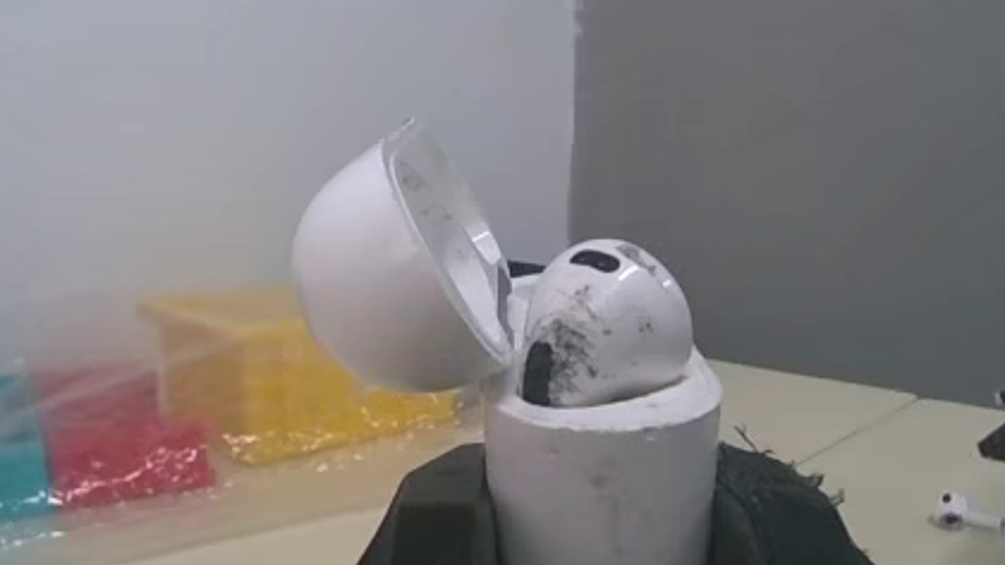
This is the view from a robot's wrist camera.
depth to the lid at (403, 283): 7.1cm
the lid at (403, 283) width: 1.7cm
